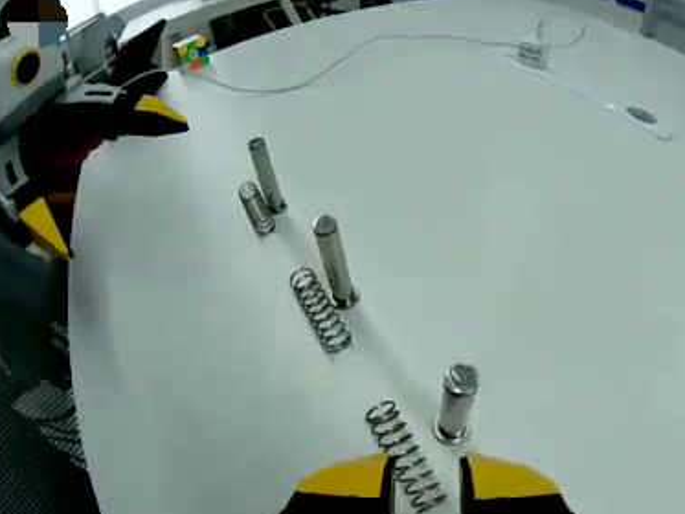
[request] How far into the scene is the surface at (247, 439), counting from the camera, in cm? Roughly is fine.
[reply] It's roughly 17 cm from the lens.
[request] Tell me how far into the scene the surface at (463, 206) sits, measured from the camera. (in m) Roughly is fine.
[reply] The camera is 0.25 m from the surface at (463, 206).
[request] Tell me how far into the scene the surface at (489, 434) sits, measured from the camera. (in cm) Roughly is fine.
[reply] Approximately 15 cm.
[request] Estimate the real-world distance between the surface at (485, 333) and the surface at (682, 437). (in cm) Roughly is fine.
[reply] It's about 12 cm.
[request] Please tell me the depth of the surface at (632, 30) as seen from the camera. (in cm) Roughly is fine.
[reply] It's 138 cm away.
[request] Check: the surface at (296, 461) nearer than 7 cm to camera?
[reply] No.
